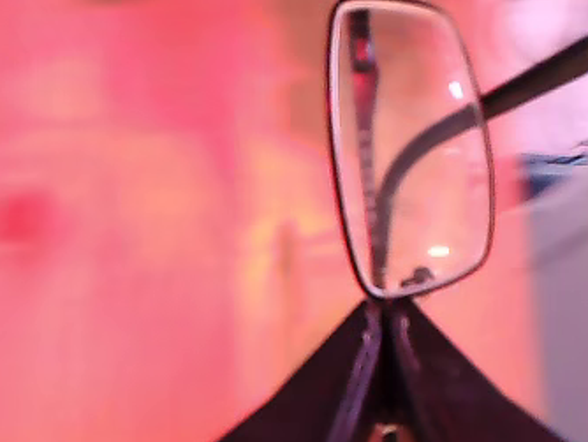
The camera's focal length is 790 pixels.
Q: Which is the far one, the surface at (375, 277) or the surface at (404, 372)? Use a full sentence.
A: When the surface at (375, 277) and the surface at (404, 372) are compared by camera distance, the farther is the surface at (375, 277).
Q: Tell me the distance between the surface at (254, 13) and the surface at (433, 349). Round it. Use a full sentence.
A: Measured in 3D, the distance from the surface at (254, 13) to the surface at (433, 349) is 0.19 m.
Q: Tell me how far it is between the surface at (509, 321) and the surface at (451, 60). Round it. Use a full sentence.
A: The direct distance between the surface at (509, 321) and the surface at (451, 60) works out to 0.15 m.
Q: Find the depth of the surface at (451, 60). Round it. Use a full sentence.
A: The surface at (451, 60) appears at a camera distance of 0.14 m.
